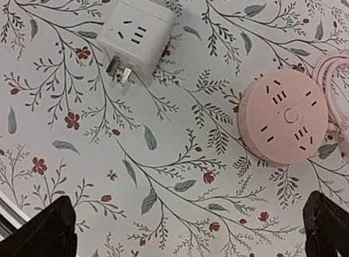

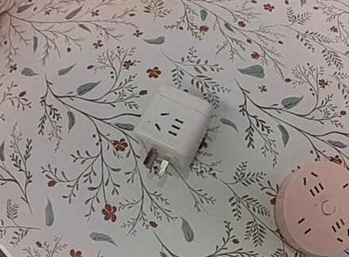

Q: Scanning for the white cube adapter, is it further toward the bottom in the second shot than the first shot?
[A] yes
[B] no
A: [A]
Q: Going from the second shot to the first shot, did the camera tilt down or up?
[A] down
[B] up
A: [A]
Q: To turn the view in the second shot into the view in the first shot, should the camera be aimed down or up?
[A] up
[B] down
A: [B]
